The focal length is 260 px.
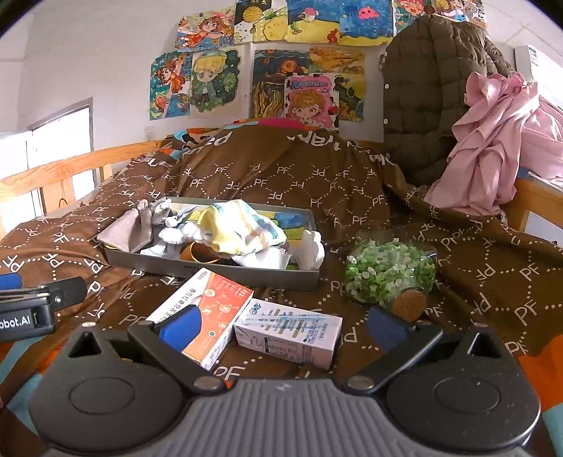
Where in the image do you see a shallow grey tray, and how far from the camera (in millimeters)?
(246, 276), 362 millimeters

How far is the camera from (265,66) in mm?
1019

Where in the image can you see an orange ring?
(197, 253)

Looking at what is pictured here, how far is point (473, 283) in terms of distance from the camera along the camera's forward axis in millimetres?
287

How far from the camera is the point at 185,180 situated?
0.657 metres

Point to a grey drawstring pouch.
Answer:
(128, 230)

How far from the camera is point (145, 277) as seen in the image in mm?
374

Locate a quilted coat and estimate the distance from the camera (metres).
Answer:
[433,95], 0.624 metres

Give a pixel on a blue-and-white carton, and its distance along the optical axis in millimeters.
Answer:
(289,330), 269 millimeters

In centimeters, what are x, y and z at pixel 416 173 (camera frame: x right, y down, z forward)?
(41.4, -22.6, 72.8)

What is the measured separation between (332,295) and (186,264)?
213mm

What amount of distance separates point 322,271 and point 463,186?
1.182 ft

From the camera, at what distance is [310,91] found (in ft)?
3.426

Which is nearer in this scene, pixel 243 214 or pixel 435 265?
pixel 435 265

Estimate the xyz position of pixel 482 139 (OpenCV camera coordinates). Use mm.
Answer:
(419, -224, 402)

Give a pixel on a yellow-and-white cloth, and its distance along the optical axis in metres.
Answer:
(239,232), 0.389 metres

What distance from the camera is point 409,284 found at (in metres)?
0.294

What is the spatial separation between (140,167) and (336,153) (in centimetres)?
63.1

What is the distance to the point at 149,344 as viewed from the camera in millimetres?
71

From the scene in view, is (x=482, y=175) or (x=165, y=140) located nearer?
(x=482, y=175)

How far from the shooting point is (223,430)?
0.040m

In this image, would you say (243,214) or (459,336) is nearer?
(459,336)

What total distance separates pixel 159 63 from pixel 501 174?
1524 mm
